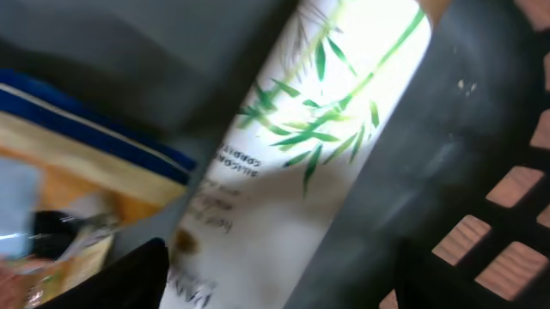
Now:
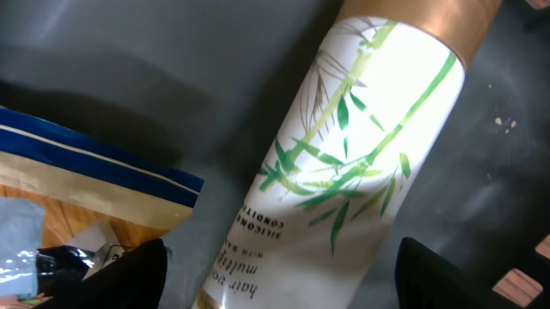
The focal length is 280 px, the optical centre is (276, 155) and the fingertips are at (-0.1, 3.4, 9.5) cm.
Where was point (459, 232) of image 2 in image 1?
[423, 186]
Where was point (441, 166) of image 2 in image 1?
[407, 127]
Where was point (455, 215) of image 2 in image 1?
[420, 172]
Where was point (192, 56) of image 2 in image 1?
[175, 16]
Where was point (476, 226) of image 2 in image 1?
[439, 181]
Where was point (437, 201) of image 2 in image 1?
[403, 159]
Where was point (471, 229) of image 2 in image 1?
[434, 184]
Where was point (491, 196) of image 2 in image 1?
[451, 153]
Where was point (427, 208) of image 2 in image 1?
[391, 164]
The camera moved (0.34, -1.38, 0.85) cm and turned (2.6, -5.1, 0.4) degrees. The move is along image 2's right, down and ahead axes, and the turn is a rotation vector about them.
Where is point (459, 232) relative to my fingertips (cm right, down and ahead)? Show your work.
Same point in image 1: (423, 186)
Lens distortion: small
Without the rotation = (423, 186) rotated by (-2.6, 5.1, -0.4) degrees = (458, 200)
Shift in y = 200 - 232 = -32 px
Pixels from centre = 200 - 155 = 45 px
Depth = (focal length * move down - pixels from centre * move ahead) / shift = (280 * (-1.38) - 45 * 0.85) / (-32) = (-386.4 - 38.25) / (-32) = -424.65 / (-32) = 13.3 cm
Right of the camera ≈ 8.9 cm
Down from the camera ≈ 3.7 cm
From the fingertips = (right, down, depth) - fingertips = (8.9, 3.7, 13.3) - (-0.1, 3.4, 9.5) = (9.0, 0.3, 3.8) cm
Between the fingers? no
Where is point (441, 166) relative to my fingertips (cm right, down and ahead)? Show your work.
Same point in image 1: (407, 127)
Lens distortion: small
Without the rotation = (407, 127) rotated by (-2.6, 5.1, -0.4) degrees = (438, 138)
Shift in y = 138 - 166 = -28 px
Pixels from centre = 138 - 155 = -17 px
Depth = (focal length * move down - pixels from centre * move ahead) / shift = (280 * (-1.38) - (-17) * 0.85) / (-28) = (-386.4 - (-14.45)) / (-28) = -371.95 / (-28) = 13.3 cm
Right of the camera = (x - centre x) * depth / focal length = (441 - 276) * 13.3 / 280 = 7.8 cm
Down from the camera = (y - centre y) * depth / focal length = (166 - 155) * 13.3 / 280 = 0.5 cm
From the fingertips = (right, down, depth) - fingertips = (7.8, 0.5, 13.3) - (-0.1, 3.4, 9.5) = (7.9, -2.9, 3.8) cm
Between the fingers? no
